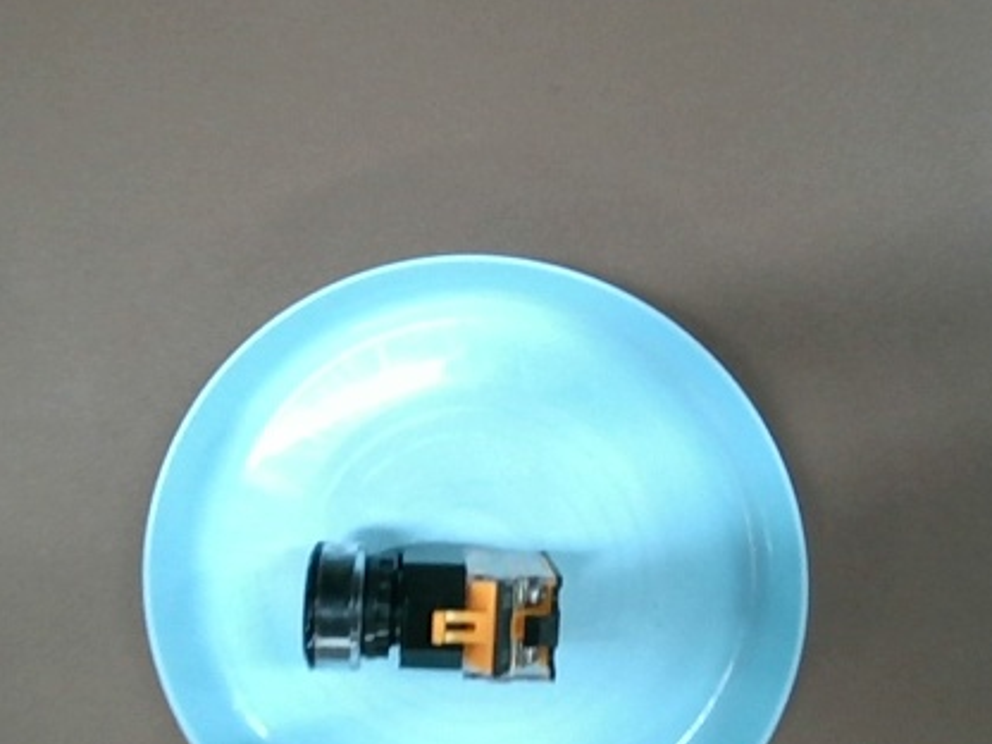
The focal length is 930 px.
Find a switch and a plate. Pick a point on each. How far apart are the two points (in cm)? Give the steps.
Switch: pixel (432, 616), depth: about 24.0 cm
Plate: pixel (687, 451), depth: about 25.7 cm
Offset in the image plane: about 8.2 cm
Depth offset = 25.7 - 24.0 = 1.7 cm
Straight-line distance = sqrt(offset in the image plane^2 + depth offset^2) = sqrt(8.2^2 + 1.7^2) = 8.4 cm
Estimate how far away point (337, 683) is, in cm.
27.7
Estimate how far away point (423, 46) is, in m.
0.258
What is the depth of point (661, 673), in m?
0.270
